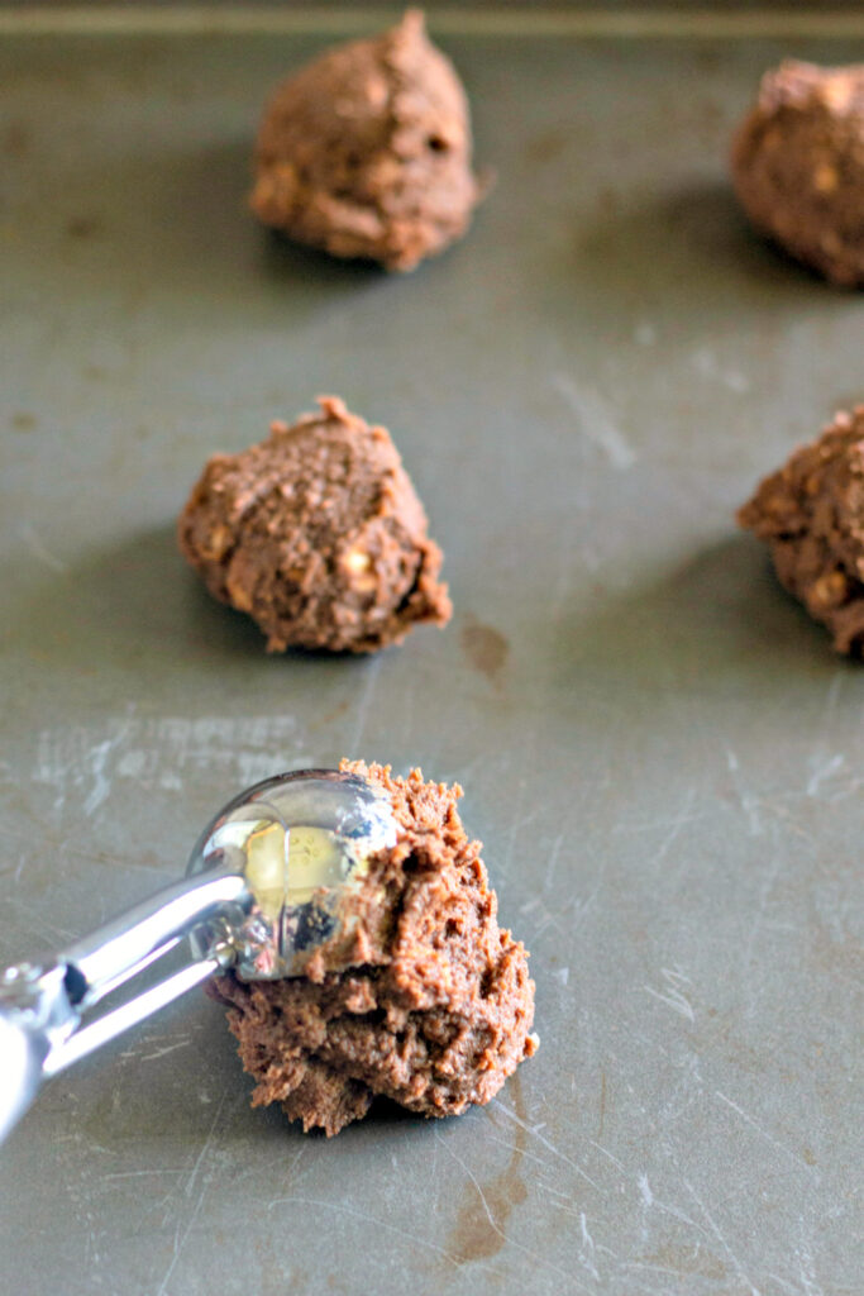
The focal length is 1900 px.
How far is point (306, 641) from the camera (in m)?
0.298
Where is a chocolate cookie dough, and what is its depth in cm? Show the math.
Pixel: (396, 984)
Opposite edges: (309, 1129), (480, 844)
Size in pixels = √((480 - 309)² + (1129 - 844)²) = 332 px
Real size ≈ 4.4 cm
Depth = focal length × real size / size in pixels = 1900 × 4.4 / 332 = 25.2 cm
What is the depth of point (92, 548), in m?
0.315
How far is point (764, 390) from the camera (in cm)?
34.1
